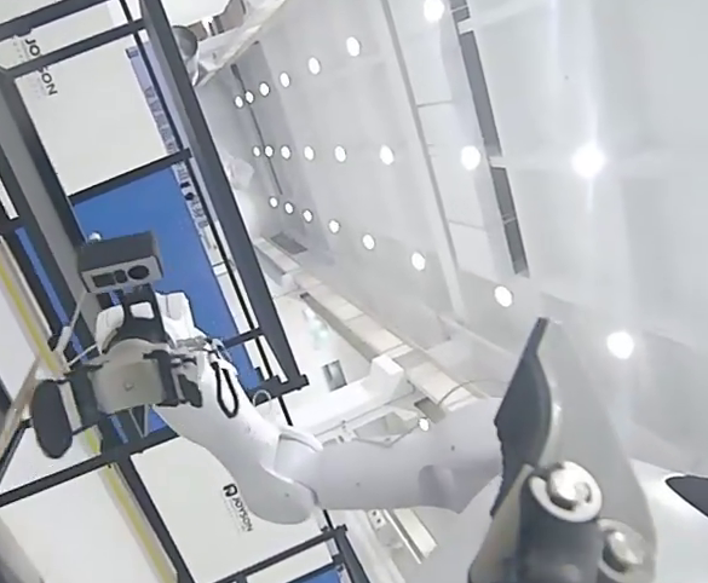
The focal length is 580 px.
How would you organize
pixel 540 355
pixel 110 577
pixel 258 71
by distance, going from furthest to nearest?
pixel 258 71
pixel 110 577
pixel 540 355

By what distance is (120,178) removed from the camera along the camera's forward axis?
2.883m

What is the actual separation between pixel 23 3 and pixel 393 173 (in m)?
4.819

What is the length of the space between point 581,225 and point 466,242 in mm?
1186

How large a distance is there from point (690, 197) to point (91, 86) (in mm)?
4541

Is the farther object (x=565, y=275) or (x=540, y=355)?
(x=565, y=275)

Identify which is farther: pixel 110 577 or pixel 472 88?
pixel 472 88

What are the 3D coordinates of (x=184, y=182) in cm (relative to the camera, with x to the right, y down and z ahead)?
(-92.1, -60.3, 308.9)

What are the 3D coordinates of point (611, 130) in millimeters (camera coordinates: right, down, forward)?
(2105, -1330, 5152)

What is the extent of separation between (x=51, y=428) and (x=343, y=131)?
7.083 meters

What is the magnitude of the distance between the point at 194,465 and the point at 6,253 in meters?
1.622

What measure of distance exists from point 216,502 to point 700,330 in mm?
4315

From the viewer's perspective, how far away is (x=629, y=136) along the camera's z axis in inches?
199.74

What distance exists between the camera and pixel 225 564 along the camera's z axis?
3.508 meters

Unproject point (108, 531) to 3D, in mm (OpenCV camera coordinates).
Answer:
(-1235, 1227, 2751)

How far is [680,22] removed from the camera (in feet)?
14.679

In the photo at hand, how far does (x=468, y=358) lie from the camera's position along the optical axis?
6.674m

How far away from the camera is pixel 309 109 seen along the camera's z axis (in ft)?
24.177

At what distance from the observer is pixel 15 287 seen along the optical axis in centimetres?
294.1

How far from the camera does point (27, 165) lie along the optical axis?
3.467 ft

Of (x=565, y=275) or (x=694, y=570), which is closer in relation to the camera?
(x=694, y=570)

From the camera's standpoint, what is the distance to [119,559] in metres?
2.739

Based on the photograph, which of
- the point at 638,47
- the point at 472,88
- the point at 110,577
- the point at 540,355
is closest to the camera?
the point at 540,355
